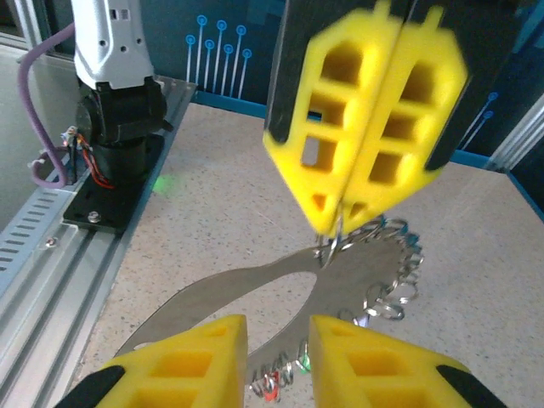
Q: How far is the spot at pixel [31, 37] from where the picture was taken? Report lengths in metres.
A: 0.607 m
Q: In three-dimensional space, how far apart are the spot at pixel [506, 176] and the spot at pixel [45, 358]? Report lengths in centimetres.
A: 87.1 cm
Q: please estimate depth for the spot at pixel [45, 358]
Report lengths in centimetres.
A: 28.4 cm
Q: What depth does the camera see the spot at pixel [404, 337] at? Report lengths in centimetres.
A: 38.4 cm
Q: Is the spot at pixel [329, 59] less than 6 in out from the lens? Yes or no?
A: yes
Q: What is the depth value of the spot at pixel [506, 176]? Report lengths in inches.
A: 29.0 in
